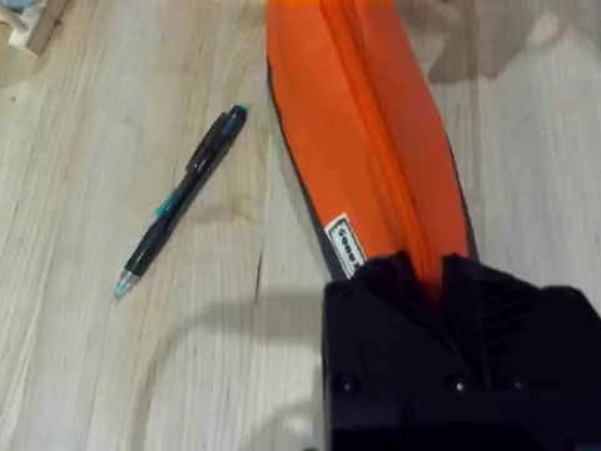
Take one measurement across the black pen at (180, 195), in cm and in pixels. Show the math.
True span ≈ 14.6 cm
Edges: (114, 295), (240, 106)
Span in pixels = √((240 − 114)² + (295 − 106)²) = 227 px
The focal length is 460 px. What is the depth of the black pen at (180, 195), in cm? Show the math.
Distance from the camera = focal length × true span / span in pixels = 460 × 14.6 / 227 = 29.6 cm
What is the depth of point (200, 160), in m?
0.30
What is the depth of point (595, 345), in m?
0.12
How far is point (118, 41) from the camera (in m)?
0.34
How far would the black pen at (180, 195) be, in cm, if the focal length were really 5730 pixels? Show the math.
Distance from the camera = focal length × true span / span in pixels = 5730 × 14.6 / 227 = 368.5 cm
